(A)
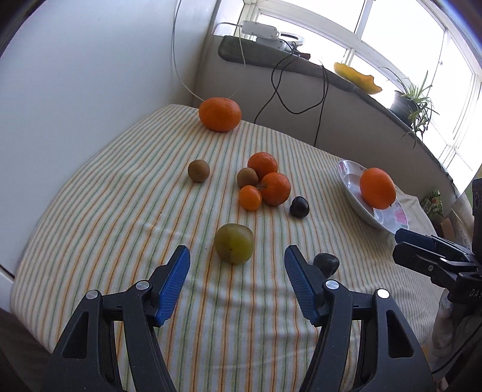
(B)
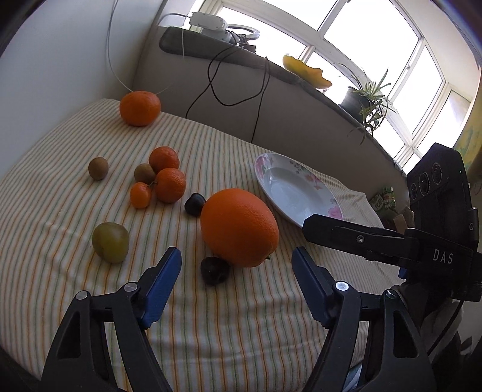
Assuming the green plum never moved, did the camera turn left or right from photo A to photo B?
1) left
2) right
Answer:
2) right
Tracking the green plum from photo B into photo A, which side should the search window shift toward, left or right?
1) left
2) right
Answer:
2) right
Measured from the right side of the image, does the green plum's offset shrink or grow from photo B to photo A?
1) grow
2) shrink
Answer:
2) shrink
